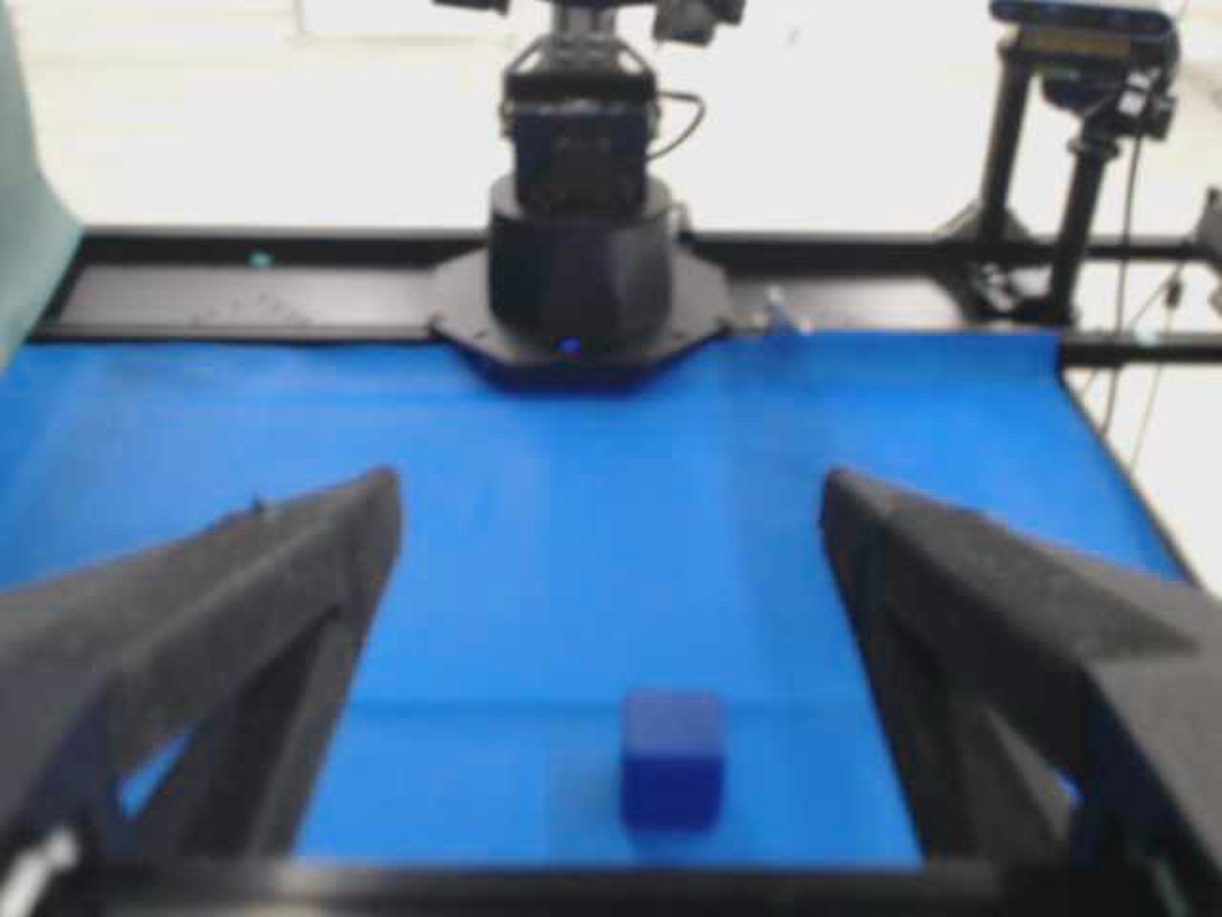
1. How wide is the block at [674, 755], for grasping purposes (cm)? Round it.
approximately 4 cm
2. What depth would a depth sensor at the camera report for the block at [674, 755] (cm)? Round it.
approximately 46 cm
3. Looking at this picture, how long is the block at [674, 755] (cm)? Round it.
approximately 5 cm
